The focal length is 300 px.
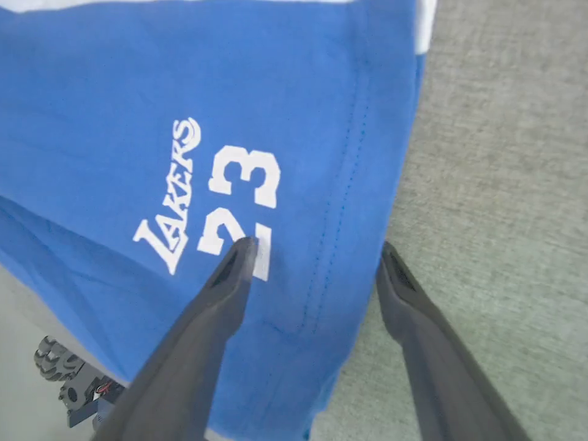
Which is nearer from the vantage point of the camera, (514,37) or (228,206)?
(514,37)

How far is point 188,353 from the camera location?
0.214ft

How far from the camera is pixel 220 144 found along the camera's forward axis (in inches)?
4.38

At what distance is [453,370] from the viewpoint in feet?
0.200

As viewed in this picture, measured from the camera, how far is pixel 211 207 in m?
0.114

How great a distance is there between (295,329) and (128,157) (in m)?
0.099

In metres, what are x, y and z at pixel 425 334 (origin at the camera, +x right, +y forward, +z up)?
(0.031, 0.069, -0.027)

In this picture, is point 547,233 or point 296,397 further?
point 296,397

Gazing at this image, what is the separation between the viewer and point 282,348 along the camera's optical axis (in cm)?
11.0

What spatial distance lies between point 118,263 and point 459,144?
0.141 meters

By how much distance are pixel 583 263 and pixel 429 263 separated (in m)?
0.039

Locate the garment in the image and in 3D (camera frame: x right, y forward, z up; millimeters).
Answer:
(93,92), at (-89, 133, 56)

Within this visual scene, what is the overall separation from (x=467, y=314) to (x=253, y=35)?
114 mm

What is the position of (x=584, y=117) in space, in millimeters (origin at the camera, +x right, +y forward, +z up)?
(76, 75, 27)

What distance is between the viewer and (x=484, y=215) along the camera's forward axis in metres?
0.086

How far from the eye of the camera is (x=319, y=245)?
0.100m

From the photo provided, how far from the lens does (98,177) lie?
0.136 meters
